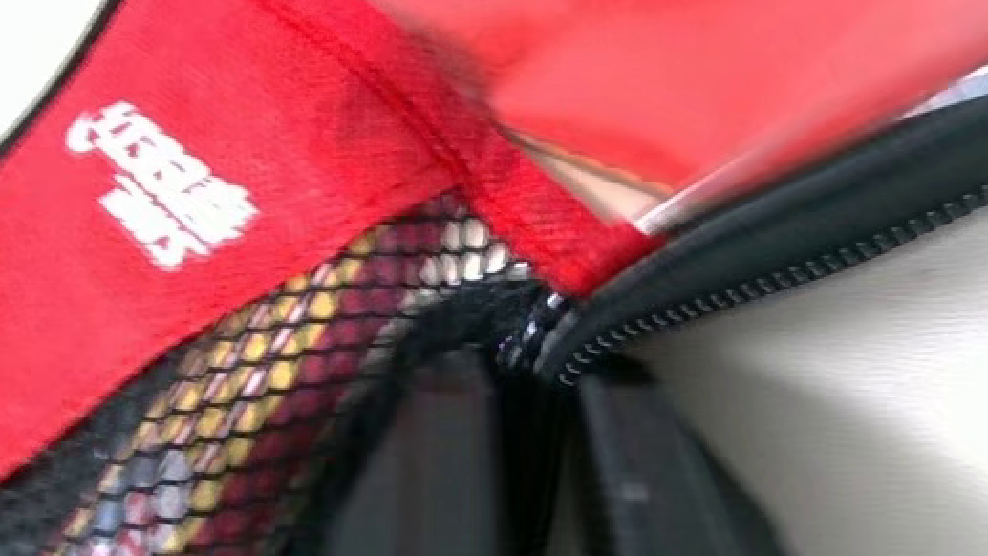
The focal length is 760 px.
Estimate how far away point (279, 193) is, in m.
0.099
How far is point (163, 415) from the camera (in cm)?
9.6
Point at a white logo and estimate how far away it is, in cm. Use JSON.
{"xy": [180, 209], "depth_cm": 10.4}
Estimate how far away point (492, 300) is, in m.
0.090
